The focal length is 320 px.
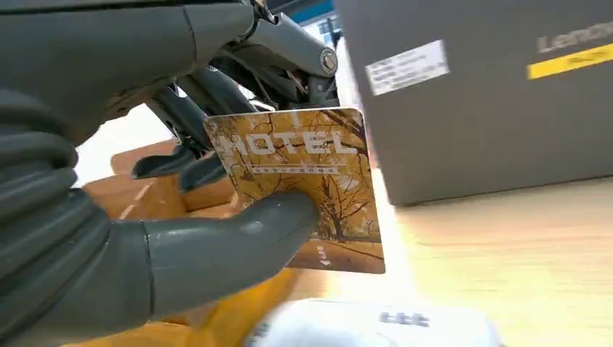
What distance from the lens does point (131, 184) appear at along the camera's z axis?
0.973ft

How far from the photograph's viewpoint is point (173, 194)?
278 millimetres

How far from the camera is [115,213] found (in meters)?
0.312

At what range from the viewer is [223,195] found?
0.280m

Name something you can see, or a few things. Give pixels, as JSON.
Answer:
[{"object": "card", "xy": [304, 184]}]

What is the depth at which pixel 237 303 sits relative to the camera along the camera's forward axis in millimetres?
180

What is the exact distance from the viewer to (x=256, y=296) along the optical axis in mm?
199
